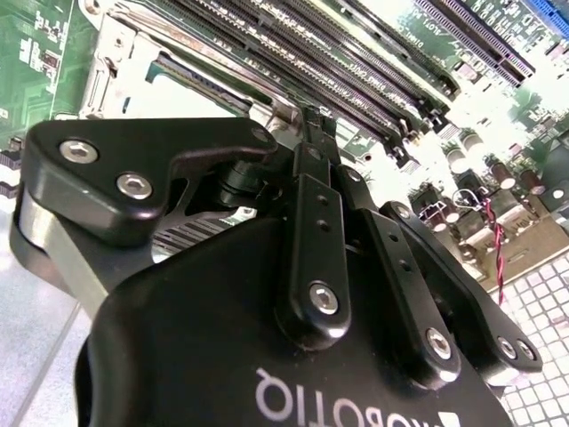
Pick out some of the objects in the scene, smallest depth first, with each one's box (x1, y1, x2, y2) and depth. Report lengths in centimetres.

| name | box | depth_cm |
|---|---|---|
| green computer motherboard | [0, 0, 569, 164] | 13.7 |
| white grid panel | [501, 254, 569, 427] | 15.6 |

